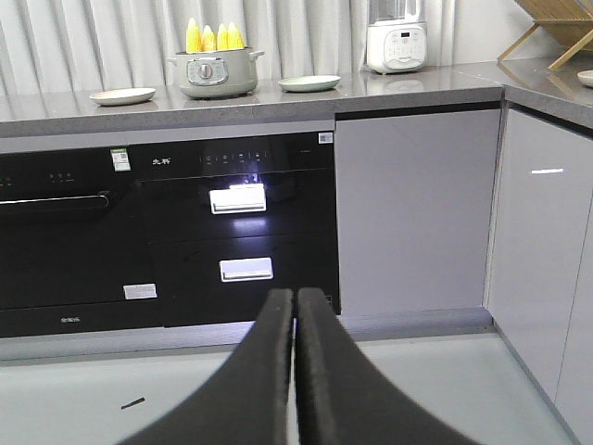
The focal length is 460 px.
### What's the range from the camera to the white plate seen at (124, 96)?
The white plate seen at (124, 96) has a depth from the camera of 1.38 meters.

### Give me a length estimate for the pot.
Along its longest axis, the pot measures 0.23 meters.

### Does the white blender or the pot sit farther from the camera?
When the white blender and the pot are compared by camera distance, the farther is the white blender.

